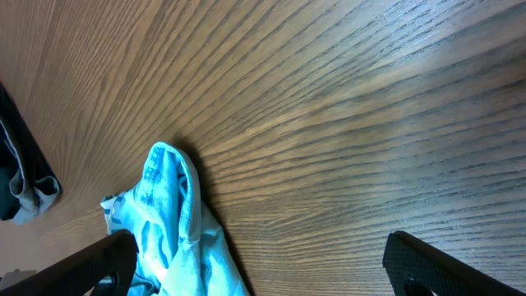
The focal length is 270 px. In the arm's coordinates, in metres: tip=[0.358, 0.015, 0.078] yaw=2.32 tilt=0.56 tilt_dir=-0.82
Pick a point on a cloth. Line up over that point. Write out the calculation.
Cloth: at (185, 263)
Spot straight below the gripper: (337, 154)
Gap right in the image ≈ -0.106 m
Gap up in the image ≈ -0.117 m
Image right, in the arm's axes = (cos(yaw), sin(yaw)) = (cos(2.32), sin(2.32)) = (-0.681, 0.732)
Image up, in the arm's axes = (-sin(yaw), cos(yaw)) = (-0.732, -0.681)
Move = gap right × image right + gap up × image up = -0.106 × (-0.681, 0.732) + (-0.117) × (-0.732, -0.681) = (0.158, 0.002) m
Goal = tip + move = (0.358, 0.015) + (0.158, 0.002) = (0.516, 0.017) m
Length of the move = √(0.158² + 0.002²) = 0.158 m
Already lined up (within 0.02 m)? 0.158 ≥ 0.02, so no
